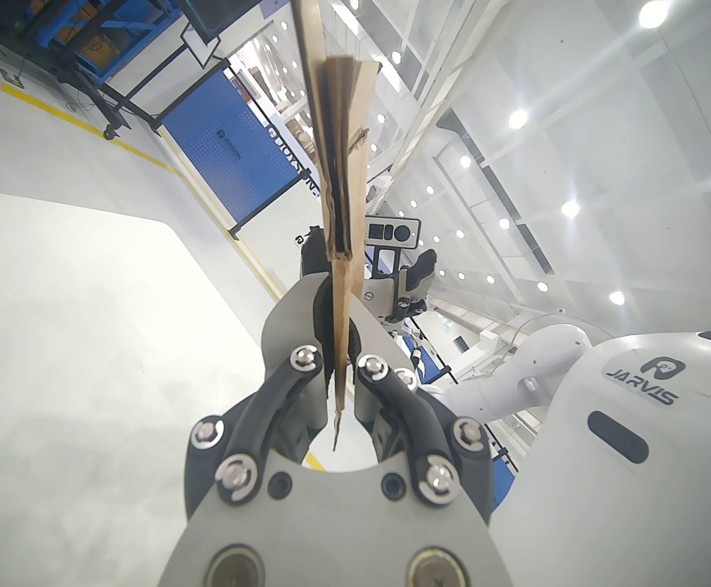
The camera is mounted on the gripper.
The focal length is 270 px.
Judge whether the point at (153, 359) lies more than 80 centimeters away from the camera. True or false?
false
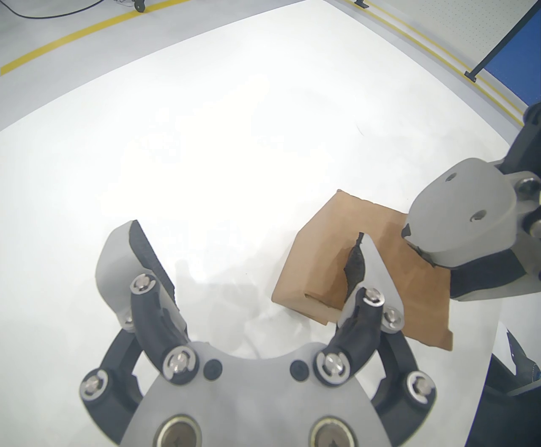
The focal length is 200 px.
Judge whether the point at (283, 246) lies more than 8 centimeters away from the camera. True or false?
true
